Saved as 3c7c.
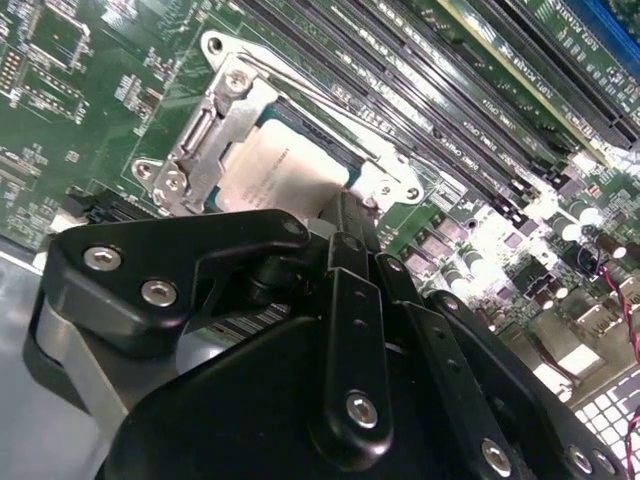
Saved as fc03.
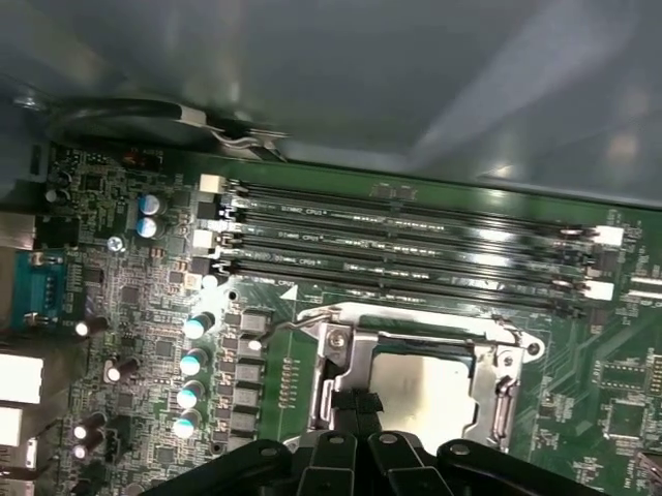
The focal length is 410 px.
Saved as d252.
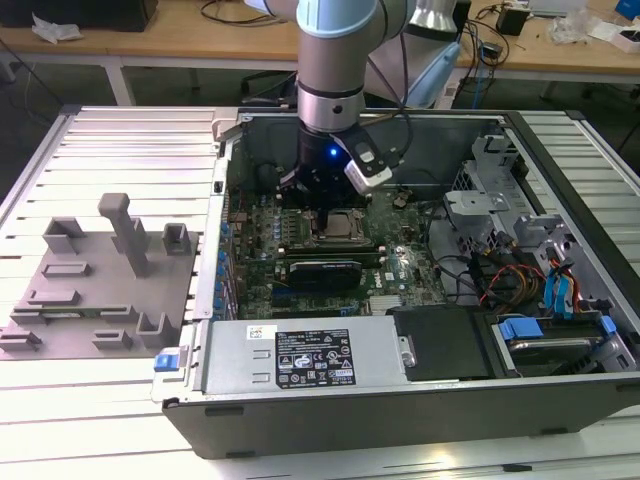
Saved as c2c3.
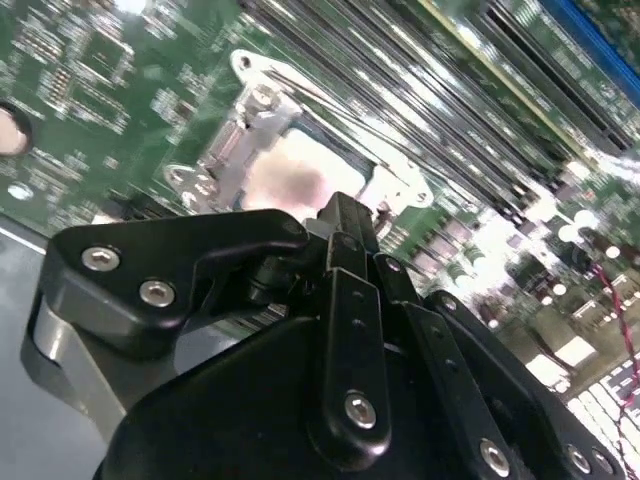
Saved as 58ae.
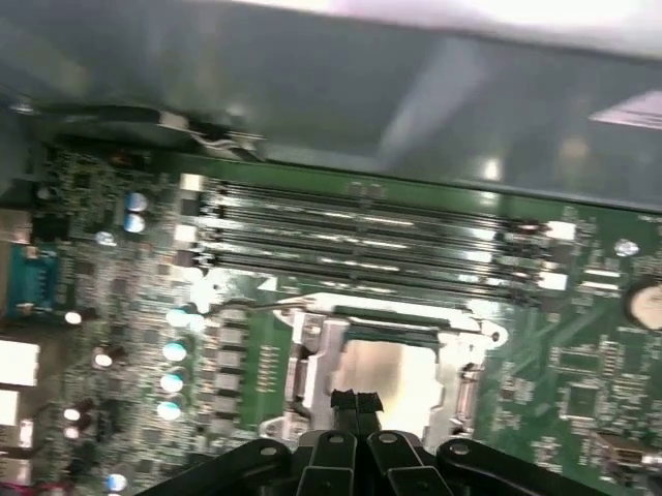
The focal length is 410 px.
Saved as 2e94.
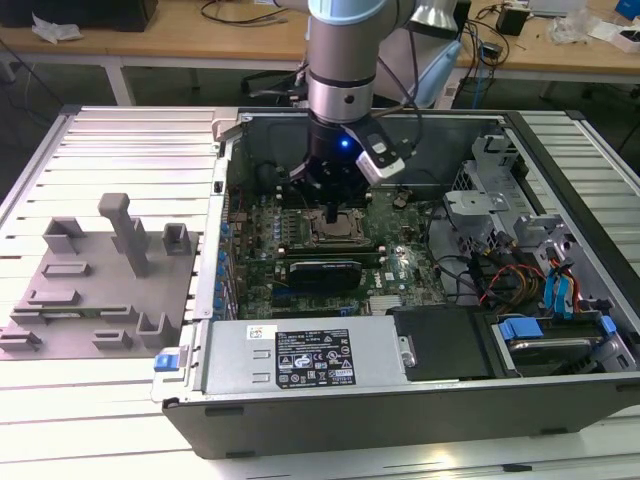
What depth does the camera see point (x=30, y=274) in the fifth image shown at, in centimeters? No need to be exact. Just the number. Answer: 17
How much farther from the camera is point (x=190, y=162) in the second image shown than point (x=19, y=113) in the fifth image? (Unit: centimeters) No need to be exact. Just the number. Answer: 4
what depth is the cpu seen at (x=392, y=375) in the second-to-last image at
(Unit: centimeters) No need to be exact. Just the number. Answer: 18
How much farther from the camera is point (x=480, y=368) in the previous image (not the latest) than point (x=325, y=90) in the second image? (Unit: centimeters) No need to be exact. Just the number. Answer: 9
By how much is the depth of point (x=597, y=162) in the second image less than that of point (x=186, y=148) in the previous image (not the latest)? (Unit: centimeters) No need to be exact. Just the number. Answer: 6
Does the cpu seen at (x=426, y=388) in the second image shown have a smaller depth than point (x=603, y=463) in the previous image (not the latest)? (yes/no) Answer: Yes.
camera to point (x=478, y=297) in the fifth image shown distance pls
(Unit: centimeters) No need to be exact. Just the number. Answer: 18
